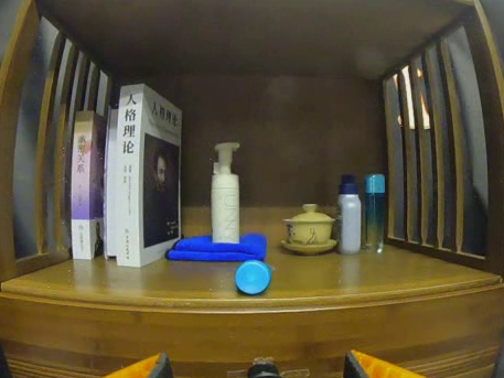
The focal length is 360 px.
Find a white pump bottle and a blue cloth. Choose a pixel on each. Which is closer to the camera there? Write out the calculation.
White pump bottle: pixel (223, 179), depth ≈ 56.4 cm
Blue cloth: pixel (193, 248), depth ≈ 50.7 cm
Compare the depths: 50.7 < 56.4
Closer to the camera: blue cloth
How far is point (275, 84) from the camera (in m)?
0.68
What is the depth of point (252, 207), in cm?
68.6
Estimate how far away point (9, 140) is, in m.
0.31
